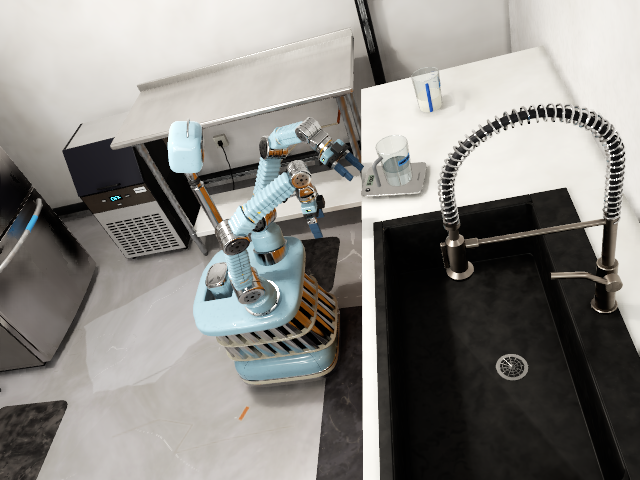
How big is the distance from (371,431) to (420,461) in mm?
239

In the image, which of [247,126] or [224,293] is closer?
[224,293]

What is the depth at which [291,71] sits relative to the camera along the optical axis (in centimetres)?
285.6

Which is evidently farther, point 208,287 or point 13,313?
point 13,313

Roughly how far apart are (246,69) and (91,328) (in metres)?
1.778

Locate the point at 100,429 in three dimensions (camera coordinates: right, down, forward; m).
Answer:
(-1.092, 0.943, 2.748)

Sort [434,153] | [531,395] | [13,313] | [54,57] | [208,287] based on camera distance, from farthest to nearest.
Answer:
[54,57] > [13,313] > [208,287] > [434,153] > [531,395]

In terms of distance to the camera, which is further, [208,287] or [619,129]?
[208,287]

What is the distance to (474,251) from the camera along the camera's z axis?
6.143ft

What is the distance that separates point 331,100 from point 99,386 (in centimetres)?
215.7

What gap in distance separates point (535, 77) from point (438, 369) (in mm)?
1275

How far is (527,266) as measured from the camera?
183.0 cm

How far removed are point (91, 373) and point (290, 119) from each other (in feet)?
6.383

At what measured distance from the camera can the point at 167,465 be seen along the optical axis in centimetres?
249.3

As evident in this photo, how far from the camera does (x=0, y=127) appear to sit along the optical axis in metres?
3.776

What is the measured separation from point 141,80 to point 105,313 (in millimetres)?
1467

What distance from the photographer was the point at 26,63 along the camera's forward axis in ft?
11.265

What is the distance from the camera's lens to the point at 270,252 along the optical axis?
2.427m

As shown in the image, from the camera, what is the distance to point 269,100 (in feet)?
8.845

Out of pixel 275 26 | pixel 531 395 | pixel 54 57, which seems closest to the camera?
pixel 531 395

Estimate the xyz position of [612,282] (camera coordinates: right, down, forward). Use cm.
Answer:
(66.4, 9.6, 125.3)

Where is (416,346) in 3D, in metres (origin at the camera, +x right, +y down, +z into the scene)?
(0.303, 0.334, 1.734)

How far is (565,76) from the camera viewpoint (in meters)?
2.081
